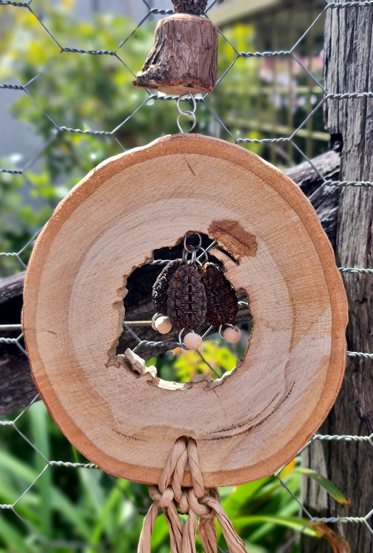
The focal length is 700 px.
How long would a straight line from the brown seed cone @ column 218, row 295 to the wooden disc @ column 263, row 270 be in inches?
1.2 inches.
is the camera less than 30 inches away from the wooden disc @ column 263, row 270
(A) No
(B) Yes
B
So how far away from us is the brown seed cone @ column 218, row 295 in this picture?
(A) 26.4 inches
(B) 49.7 inches
(C) 7.5 inches
(D) 14.0 inches
D
In this picture, how far from the camera is point column 224, row 188?
(A) 13.1 inches
(B) 21.1 inches
A
Give me the depth of point column 188, row 390.
(A) 3.2 inches
(B) 28.3 inches
(C) 13.7 inches
(D) 6.6 inches
C
Camera-to-point column 365, row 234 range?
(A) 9.1 inches
(B) 16.1 inches
B
How far is point column 257, row 305 from where the picture was taken?
(A) 13.4 inches
(B) 7.3 inches
A
Between point column 365, row 234 and point column 188, row 390, what's the distance?
(A) 5.7 inches
(B) 3.5 inches
A
